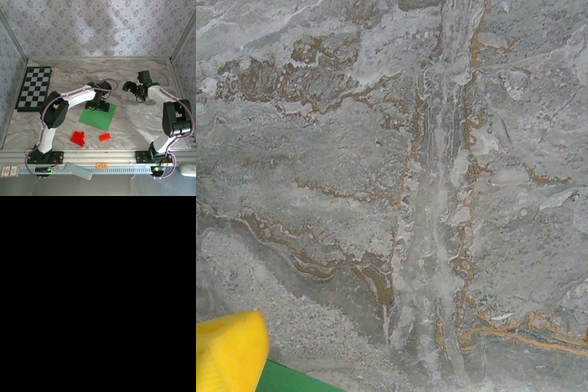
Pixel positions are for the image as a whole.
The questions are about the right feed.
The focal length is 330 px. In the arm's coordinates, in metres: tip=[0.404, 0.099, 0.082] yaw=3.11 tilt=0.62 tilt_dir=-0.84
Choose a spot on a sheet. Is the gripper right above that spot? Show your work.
Sheet: at (294, 387)
Where the gripper would land: (489, 275)
Error right in the picture ≈ -0.127 m
Error up in the picture ≈ -0.084 m
Picture right, in the arm's axes = (cos(yaw), sin(yaw)) = (cos(3.11), sin(3.11)) = (-1.000, 0.032)
Picture up, in the arm's axes = (-sin(yaw), cos(yaw)) = (-0.032, -1.000)
Move = error right × picture right + error up × picture up = -0.127 × (-1.000, 0.032) + (-0.084) × (-0.032, -1.000) = (0.130, 0.080) m
Goal = tip + move = (0.404, 0.099) + (0.130, 0.080) = (0.534, 0.179) m
Distance to move = √(0.130² + 0.080²) = 0.153 m
Lined up (within 0.02 m)? 0.153 ≥ 0.02, so no
